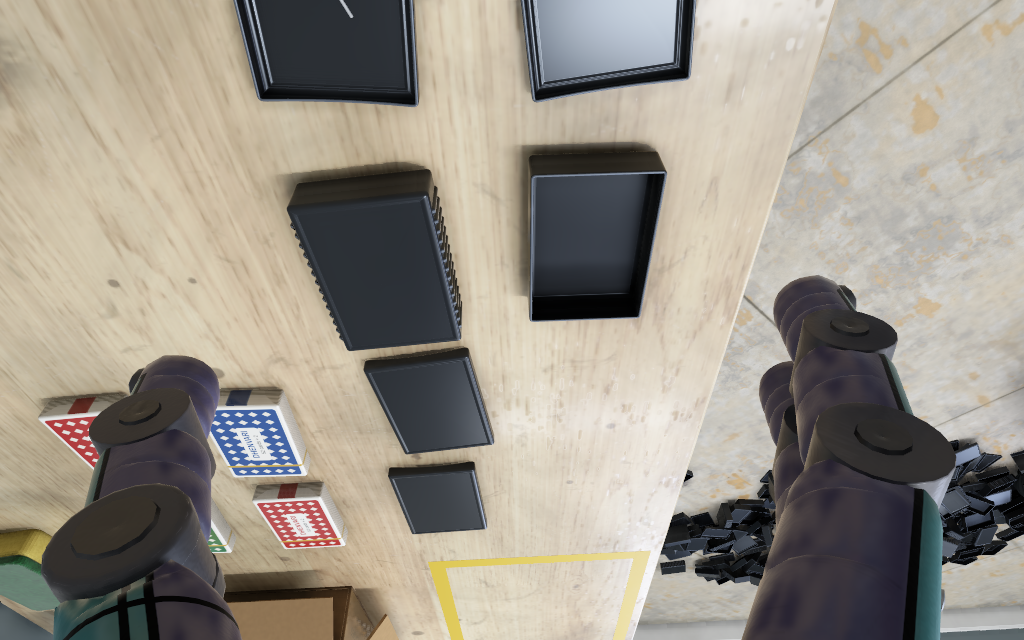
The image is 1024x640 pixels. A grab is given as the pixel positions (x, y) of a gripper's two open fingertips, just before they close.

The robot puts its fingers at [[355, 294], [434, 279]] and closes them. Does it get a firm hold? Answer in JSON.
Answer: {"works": false, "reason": "too_narrow"}

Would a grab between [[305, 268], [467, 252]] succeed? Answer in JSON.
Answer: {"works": true}

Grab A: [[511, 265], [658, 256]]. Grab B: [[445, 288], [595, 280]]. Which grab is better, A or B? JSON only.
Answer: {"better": "A", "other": "blocked"}

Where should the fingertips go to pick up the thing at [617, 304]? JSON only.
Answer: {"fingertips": [[507, 238], [667, 233]]}

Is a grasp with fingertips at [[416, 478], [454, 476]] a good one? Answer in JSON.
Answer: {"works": false, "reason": "too_narrow"}

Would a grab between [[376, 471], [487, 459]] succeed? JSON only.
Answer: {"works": false, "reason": "off_balance"}

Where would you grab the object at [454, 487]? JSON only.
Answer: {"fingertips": [[389, 500], [493, 493]]}

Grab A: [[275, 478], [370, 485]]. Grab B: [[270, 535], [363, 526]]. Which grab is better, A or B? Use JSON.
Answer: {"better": "B", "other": "slips"}

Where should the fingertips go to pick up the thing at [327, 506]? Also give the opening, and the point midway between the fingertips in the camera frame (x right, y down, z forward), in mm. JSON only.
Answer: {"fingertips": [[248, 493], [341, 498]], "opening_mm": 74, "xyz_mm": [-180, 146, 491]}

